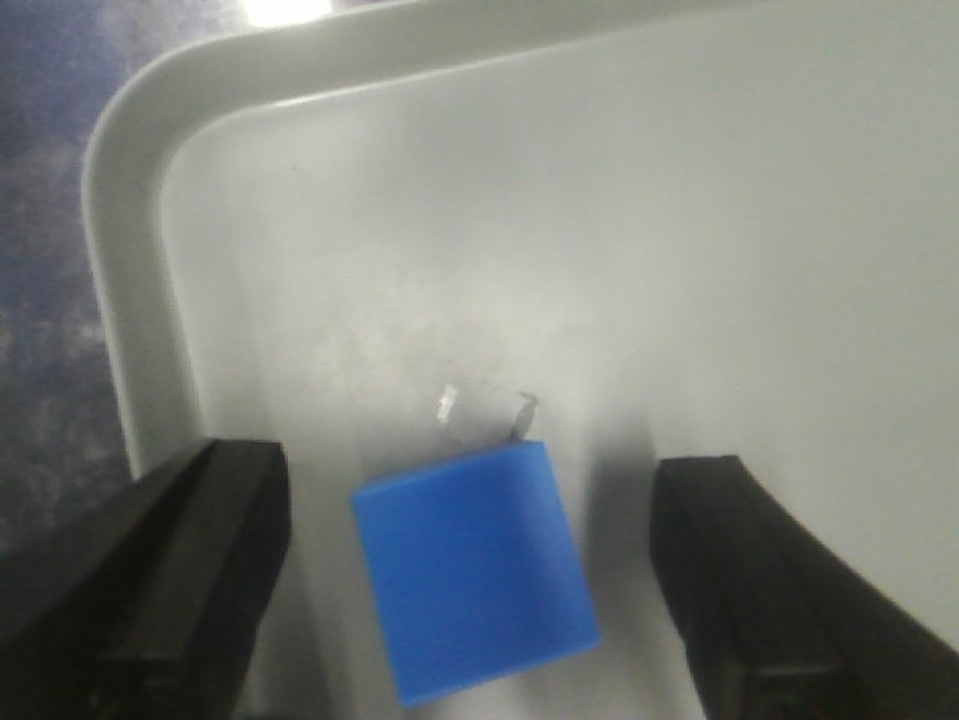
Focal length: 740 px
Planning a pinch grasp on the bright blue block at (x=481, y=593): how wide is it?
0.033 m.
